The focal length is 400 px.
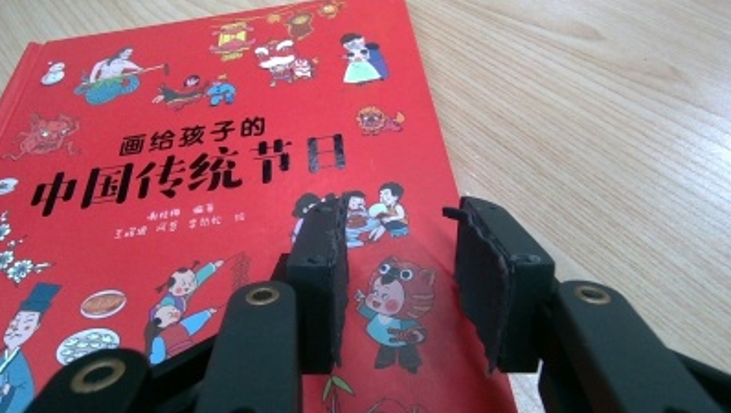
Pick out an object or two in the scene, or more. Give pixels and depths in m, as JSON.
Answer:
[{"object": "red cover", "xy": [212, 171], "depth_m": 0.137}]

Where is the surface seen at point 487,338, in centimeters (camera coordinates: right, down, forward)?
(2.4, 2.6, 7.9)

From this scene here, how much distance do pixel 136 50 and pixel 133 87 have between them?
2.4 centimetres

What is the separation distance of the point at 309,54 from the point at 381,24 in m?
0.03

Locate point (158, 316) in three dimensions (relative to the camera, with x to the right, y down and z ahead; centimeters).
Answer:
(-5.8, 3.1, 11.2)

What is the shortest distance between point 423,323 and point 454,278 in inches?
0.61

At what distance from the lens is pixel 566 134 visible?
0.477ft

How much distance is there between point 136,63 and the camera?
0.566 ft

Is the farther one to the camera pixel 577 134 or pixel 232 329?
pixel 577 134

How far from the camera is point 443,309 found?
0.11 meters

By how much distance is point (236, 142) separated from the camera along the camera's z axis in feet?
0.47

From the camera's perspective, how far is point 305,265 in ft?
0.23

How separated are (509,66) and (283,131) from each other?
0.320 feet

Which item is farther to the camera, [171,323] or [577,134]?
[577,134]

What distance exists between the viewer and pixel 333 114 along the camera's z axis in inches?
5.75

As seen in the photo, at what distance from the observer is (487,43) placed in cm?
17.5

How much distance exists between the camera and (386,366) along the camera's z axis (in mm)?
100

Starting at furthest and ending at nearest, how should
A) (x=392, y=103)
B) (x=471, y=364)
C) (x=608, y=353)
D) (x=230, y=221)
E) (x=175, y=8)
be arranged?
(x=175, y=8) > (x=392, y=103) > (x=230, y=221) > (x=471, y=364) > (x=608, y=353)
